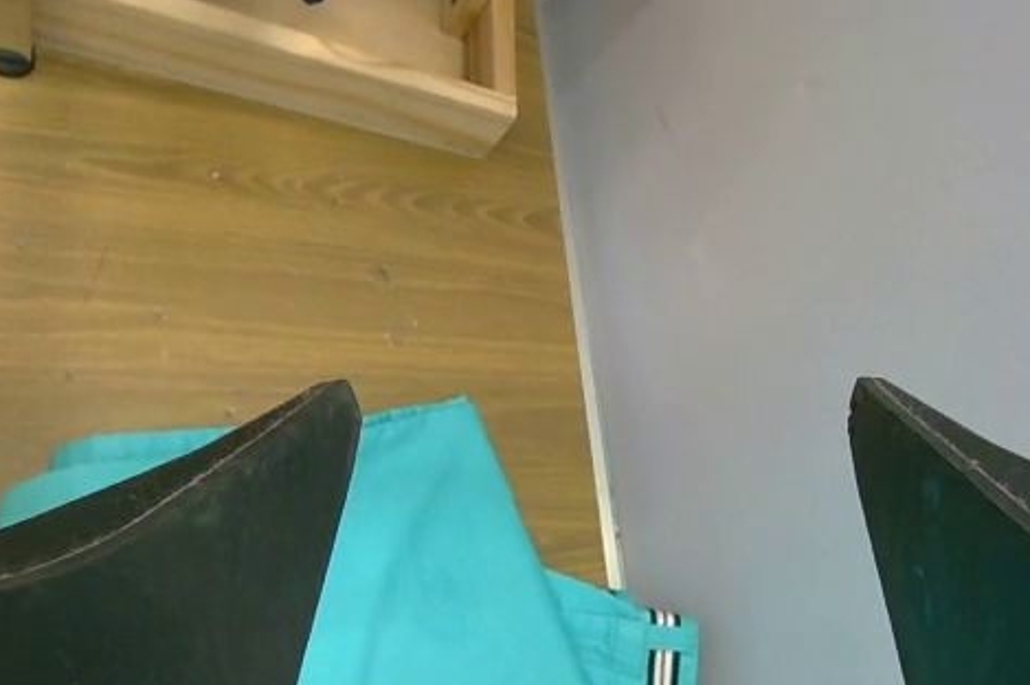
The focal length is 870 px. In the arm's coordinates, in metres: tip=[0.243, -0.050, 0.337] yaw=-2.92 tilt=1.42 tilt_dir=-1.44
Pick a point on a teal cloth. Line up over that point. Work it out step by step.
Teal cloth: at (468, 675)
Spot straight below the gripper: (233, 639)
Gap right in the picture ≈ 0.103 m
Gap up in the picture ≈ -0.012 m
Picture right, in the arm's axes = (cos(yaw), sin(yaw)) = (cos(-2.92), sin(-2.92)) = (-0.976, -0.220)
Picture up, in the arm's axes = (-sin(yaw), cos(yaw)) = (0.220, -0.976)
Move = gap right · picture right + gap up · picture up = 0.103 · (-0.976, -0.220) + (-0.012) · (0.220, -0.976) = (-0.103, -0.011) m
Goal = tip + move = (0.243, -0.050) + (-0.103, -0.011) = (0.140, -0.061) m
Length of the move = √((-0.103)² + (-0.011)²) = 0.104 m
Lined up before moving (within 0.02 m)? 0.104 ≥ 0.02, so no
